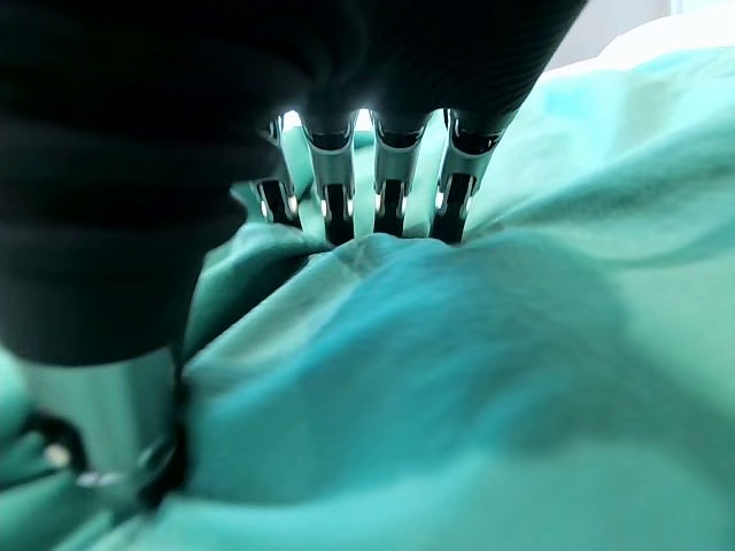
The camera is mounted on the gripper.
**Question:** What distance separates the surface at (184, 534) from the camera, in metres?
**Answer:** The camera is 0.066 m from the surface at (184, 534).

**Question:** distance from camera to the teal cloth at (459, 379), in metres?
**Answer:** 0.078 m, roughly.

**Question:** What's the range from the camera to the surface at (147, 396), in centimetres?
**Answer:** Depth: 6.9 cm.

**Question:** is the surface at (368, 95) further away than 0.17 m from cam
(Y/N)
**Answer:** N

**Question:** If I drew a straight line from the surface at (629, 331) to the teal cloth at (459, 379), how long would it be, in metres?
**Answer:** 0.043 m

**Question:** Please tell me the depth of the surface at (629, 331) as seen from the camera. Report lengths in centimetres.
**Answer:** The surface at (629, 331) sits about 8.3 cm away.

